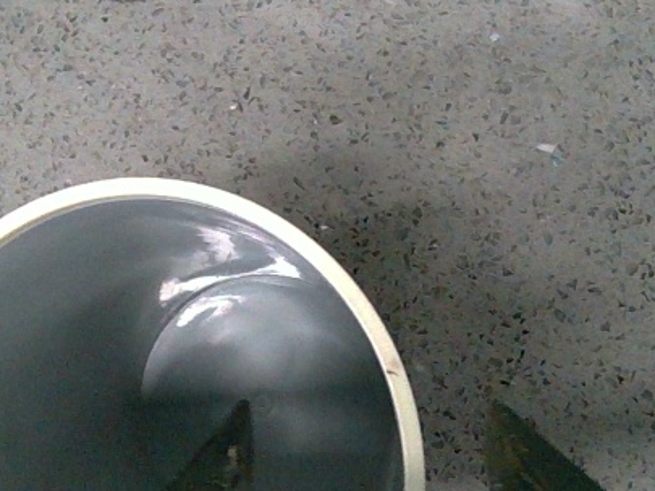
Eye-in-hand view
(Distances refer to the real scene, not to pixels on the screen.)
How far do you reckon the point at 498,315 is from the point at 531,333? No need to be exact.
Answer: 0.01m
is the point at 650,151 further away than 0.09m from cam
Write 1 for yes and 0 for no.
Answer: 1
What's the distance to the point at 308,357 from the camera position? No need to be exact.
Answer: 0.17m
Which one's nearer, the point at 59,270 or the point at 613,94?
Answer: the point at 59,270
Determine whether the point at 498,315 is positioned at a distance of less than 0.35m from the camera. Write 1 for yes and 0 for no.
Answer: 1
What's the depth to the point at 531,333? No need to be exact.
Answer: 0.17m
